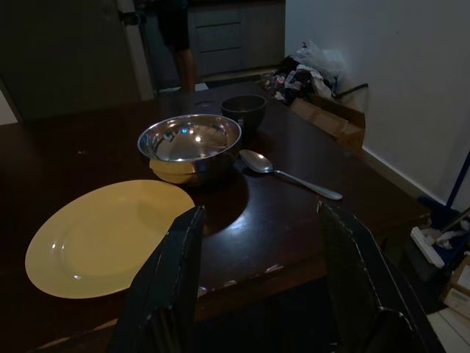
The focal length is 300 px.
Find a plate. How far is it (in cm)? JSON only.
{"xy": [87, 253], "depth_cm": 36.3}
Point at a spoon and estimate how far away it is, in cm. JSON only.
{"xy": [258, 163], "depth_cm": 48.8}
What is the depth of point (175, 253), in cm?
7.9
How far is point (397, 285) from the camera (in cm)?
6.9
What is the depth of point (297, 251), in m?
0.35
